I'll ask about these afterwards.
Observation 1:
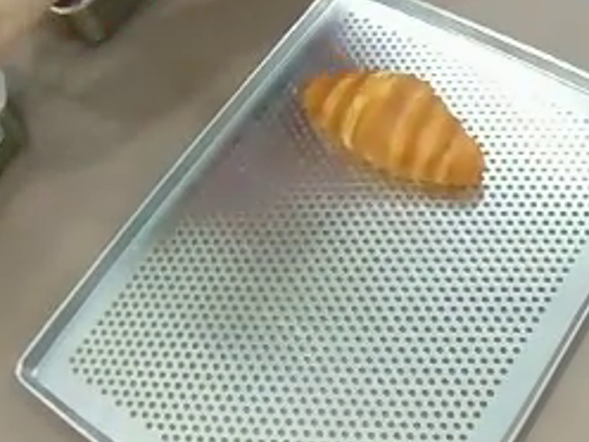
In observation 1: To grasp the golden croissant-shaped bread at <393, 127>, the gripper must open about 7.0 centimeters.
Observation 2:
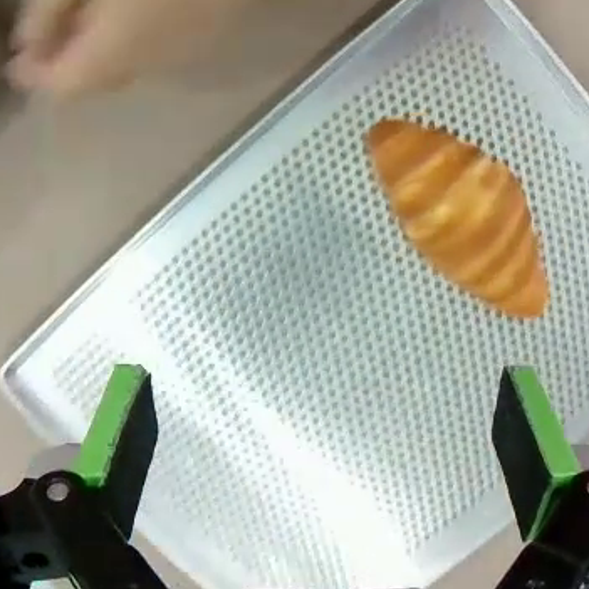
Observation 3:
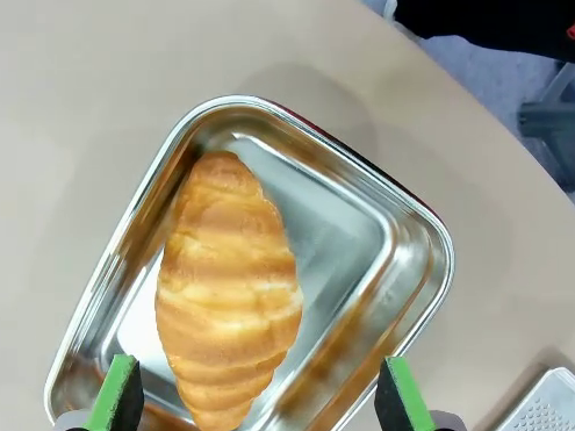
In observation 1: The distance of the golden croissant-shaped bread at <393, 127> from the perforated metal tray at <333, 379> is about 17.1 centimeters.
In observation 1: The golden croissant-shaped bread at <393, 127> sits 57.4 centimeters from the camera.
